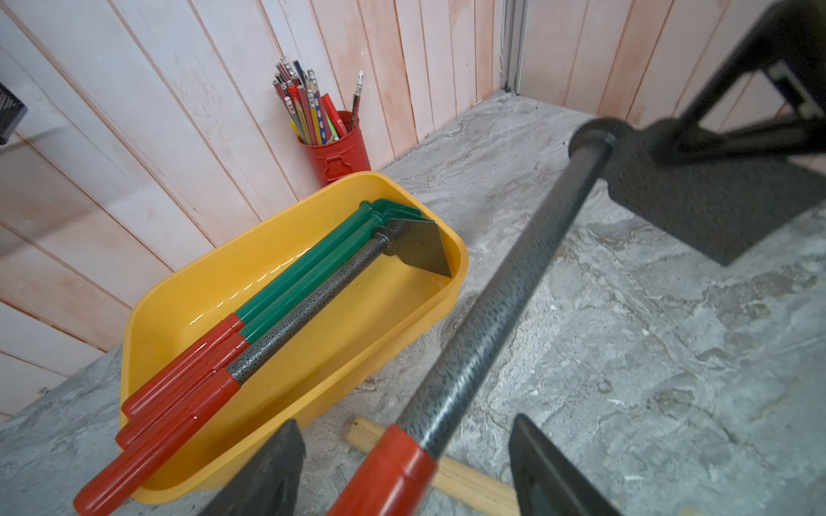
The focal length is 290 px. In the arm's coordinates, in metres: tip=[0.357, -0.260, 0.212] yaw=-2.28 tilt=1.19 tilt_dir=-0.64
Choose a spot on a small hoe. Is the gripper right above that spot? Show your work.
Small hoe: at (485, 321)
Going straight down, the gripper lands at: (414, 439)
Error right in the image ≈ 0.033 m
Error up in the image ≈ 0.043 m
Image right, in the arm's axes = (cos(yaw), sin(yaw)) = (cos(-2.28), sin(-2.28)) = (-0.651, -0.759)
Image up, in the arm's axes = (-sin(yaw), cos(yaw)) = (0.759, -0.651)
Move = error right × image right + error up × image up = 0.033 × (-0.651, -0.759) + 0.043 × (0.759, -0.651) = (0.011, -0.053) m
Goal = tip + move = (0.357, -0.260) + (0.011, -0.053) = (0.368, -0.313) m
Length of the move = √(0.011² + (-0.053)²) = 0.054 m
Lined up (within 0.02 m)? 0.054 ≥ 0.02, so no
